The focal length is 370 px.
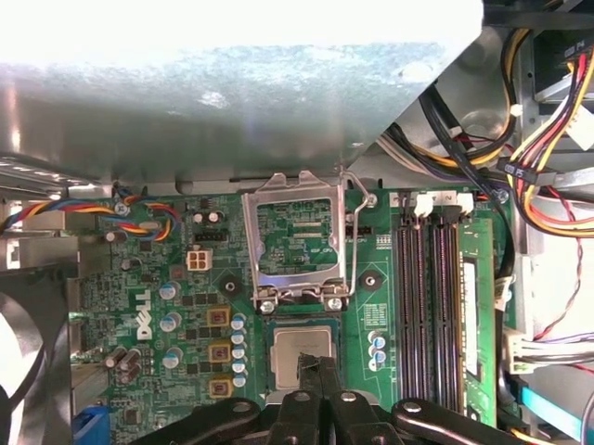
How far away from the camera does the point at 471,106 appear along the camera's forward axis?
214mm

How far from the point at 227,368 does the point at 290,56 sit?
17.2 centimetres

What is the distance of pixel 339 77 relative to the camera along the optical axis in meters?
0.072

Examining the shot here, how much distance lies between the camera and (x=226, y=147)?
12.9cm

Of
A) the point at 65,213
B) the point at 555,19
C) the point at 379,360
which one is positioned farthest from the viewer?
the point at 379,360

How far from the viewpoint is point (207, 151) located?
0.133 metres

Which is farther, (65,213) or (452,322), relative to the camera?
(452,322)

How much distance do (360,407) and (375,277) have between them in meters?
0.105

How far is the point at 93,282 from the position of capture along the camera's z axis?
195mm

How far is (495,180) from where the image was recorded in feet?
0.627

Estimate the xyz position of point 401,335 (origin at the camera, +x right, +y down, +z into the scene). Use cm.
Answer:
(5.5, 5.7, 19.3)

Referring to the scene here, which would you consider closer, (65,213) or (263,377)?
(65,213)

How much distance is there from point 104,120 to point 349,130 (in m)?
0.068

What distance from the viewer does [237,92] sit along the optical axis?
0.078 metres

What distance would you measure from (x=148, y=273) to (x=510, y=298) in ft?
0.635

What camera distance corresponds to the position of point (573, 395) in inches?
8.64

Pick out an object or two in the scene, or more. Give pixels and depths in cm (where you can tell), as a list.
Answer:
- motherboard (177,279): 19.5 cm
- cpu (299,350)

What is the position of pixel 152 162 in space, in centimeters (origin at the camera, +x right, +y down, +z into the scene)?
(-5.9, -2.6, 14.9)
